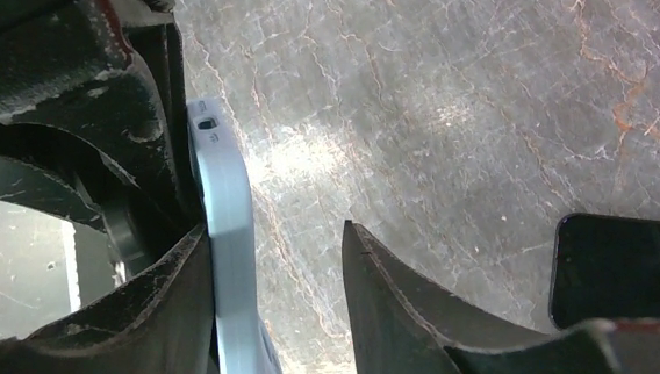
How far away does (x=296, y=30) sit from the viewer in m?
0.39

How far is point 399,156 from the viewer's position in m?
0.35

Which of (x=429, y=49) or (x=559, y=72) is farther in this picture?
(x=429, y=49)

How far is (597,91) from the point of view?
1.049 ft

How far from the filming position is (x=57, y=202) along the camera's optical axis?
0.12 metres

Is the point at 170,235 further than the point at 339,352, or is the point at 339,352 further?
the point at 339,352

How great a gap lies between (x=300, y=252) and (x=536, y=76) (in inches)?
7.84

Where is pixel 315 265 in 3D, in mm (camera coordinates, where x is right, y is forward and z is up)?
(-11, 366, -57)

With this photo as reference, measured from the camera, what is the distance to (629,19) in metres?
0.32

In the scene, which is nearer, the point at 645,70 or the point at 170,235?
the point at 170,235

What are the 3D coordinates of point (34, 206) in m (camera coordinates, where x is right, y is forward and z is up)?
(-0.073, 0.117, -0.005)

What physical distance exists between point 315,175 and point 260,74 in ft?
0.31

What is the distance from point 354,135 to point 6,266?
0.36 meters

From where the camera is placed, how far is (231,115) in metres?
0.40

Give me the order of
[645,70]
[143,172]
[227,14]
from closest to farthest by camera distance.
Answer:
1. [143,172]
2. [645,70]
3. [227,14]

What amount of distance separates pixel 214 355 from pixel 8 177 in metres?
0.07

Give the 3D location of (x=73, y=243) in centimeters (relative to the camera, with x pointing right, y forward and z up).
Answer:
(-23.3, 43.6, -5.1)

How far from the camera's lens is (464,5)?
1.149ft

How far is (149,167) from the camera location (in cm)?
12.2

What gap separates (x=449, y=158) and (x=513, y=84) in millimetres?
63

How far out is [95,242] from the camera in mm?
429

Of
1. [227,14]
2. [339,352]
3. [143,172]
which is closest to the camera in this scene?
[143,172]
